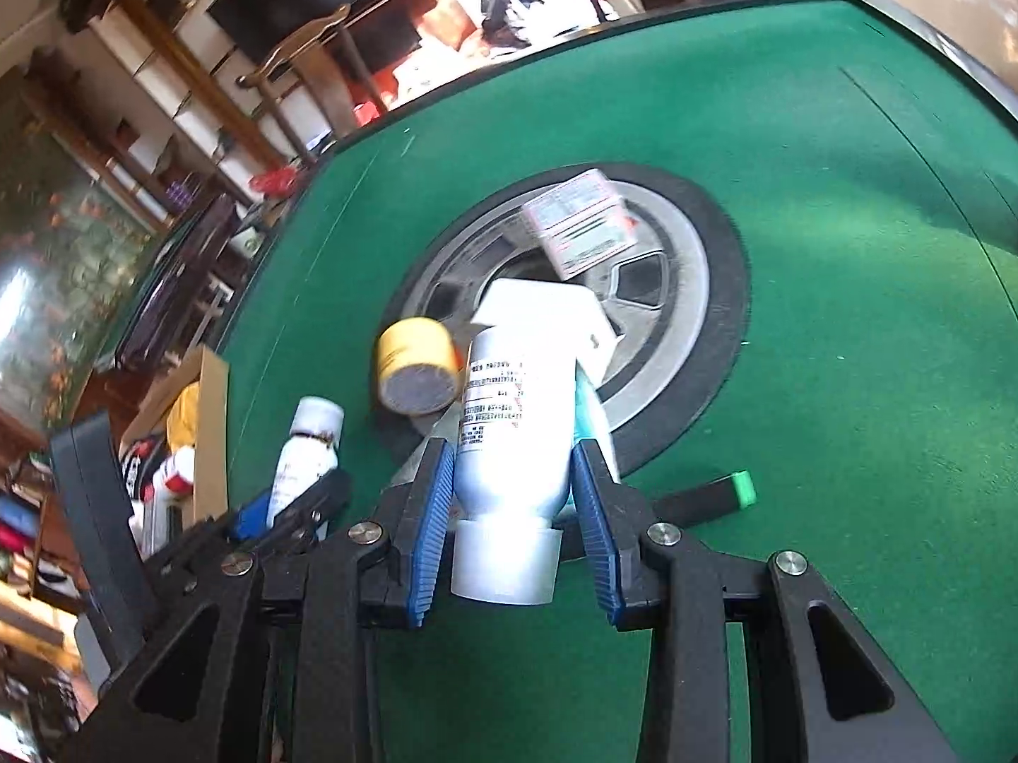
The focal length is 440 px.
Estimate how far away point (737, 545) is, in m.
0.130
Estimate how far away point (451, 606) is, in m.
0.167
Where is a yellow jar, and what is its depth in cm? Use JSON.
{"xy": [417, 363], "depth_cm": 21.3}
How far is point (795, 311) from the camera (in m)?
0.166
